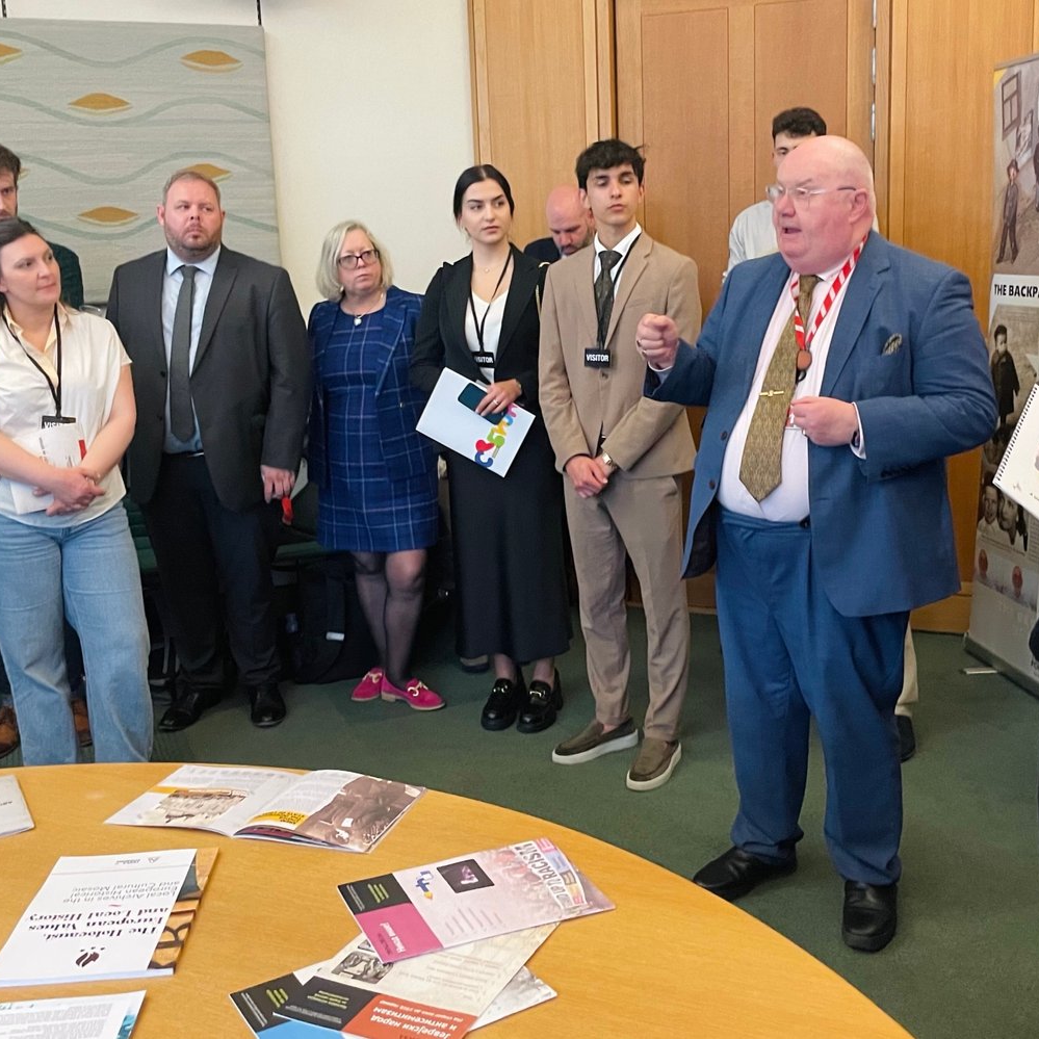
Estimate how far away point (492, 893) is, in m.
1.409
